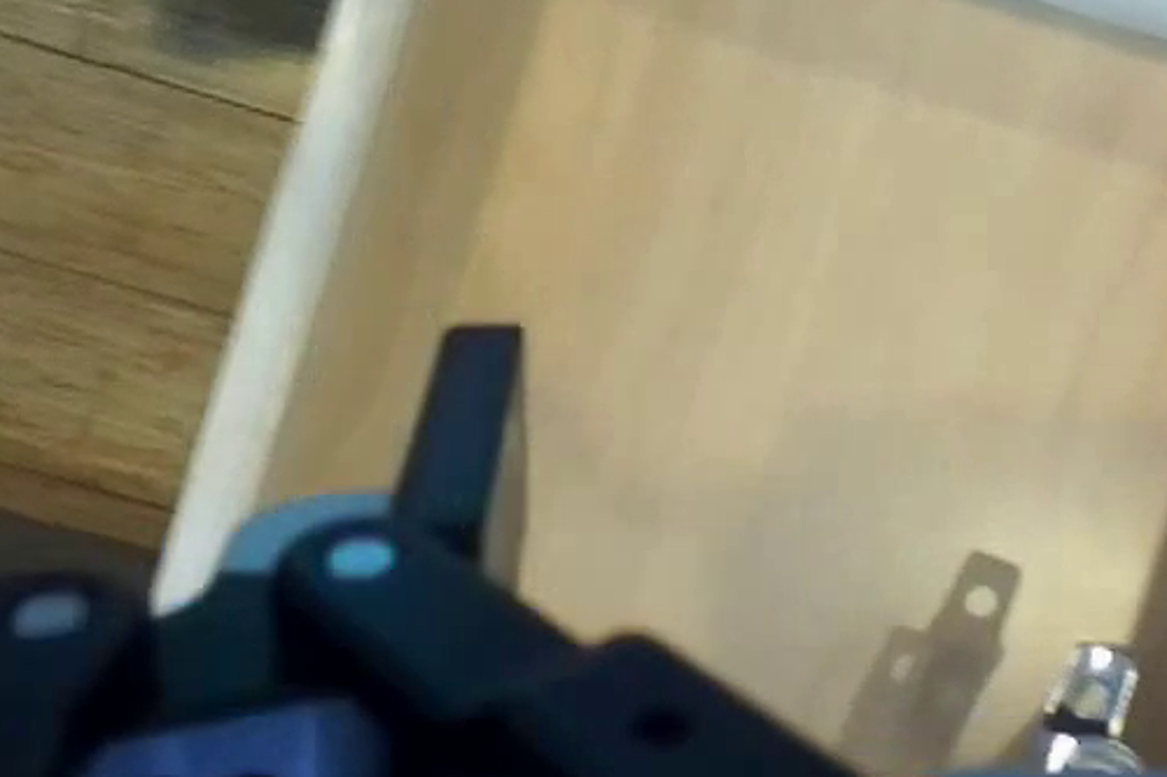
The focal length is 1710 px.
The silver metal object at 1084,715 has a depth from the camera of 39.0 cm.
